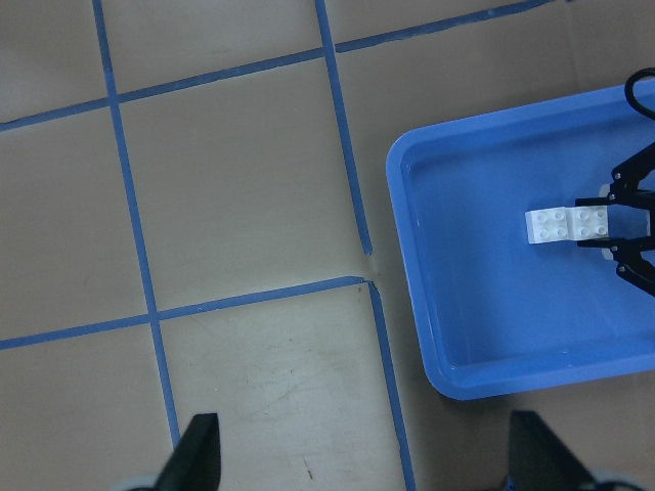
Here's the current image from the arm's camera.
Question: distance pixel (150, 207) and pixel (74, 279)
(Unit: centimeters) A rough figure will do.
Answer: 12

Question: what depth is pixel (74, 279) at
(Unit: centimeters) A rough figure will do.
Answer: 53

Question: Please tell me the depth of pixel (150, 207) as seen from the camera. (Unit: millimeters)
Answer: 517

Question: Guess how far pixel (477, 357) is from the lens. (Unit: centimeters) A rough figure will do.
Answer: 49

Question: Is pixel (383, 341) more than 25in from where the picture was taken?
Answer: No

